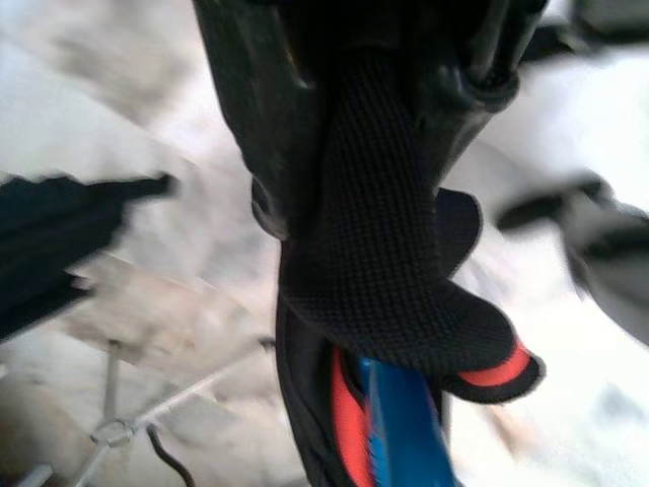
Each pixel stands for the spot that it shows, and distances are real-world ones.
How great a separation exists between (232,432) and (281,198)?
1121mm

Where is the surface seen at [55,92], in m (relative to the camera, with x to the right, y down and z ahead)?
(-0.577, -0.341, 0.873)

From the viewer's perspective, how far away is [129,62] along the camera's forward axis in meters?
0.825

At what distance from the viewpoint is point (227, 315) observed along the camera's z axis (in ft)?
3.086

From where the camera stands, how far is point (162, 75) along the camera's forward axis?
2.681 ft

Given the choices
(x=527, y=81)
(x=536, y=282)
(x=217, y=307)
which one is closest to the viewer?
(x=527, y=81)

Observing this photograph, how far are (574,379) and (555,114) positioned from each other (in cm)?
54.2

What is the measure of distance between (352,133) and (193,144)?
2.790 ft

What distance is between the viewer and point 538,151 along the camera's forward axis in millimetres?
679

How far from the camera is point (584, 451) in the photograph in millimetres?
899

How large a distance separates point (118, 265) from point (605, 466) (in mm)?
1204

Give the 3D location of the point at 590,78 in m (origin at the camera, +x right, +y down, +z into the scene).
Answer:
(0.417, -0.268, 0.628)

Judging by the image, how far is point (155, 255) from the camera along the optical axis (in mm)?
931

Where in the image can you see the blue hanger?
[400,431]

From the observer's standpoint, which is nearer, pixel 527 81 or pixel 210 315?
pixel 527 81

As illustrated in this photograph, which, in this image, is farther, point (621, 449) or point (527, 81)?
point (621, 449)

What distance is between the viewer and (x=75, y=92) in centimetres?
86.3

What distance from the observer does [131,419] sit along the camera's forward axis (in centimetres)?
77.0
